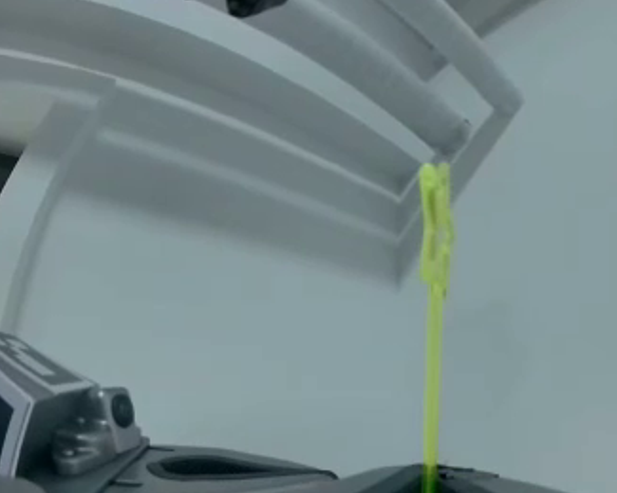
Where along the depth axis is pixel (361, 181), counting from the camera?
I'd estimate 40.3 in.
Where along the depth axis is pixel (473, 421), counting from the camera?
I'd estimate 18.5 in.
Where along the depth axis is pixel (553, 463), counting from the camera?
I'd estimate 10.9 in.
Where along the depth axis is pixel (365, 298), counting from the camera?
I'd estimate 32.6 in.
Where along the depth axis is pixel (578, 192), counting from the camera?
I'd estimate 17.0 in.
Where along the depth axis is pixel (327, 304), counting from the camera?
I'd estimate 30.5 in.
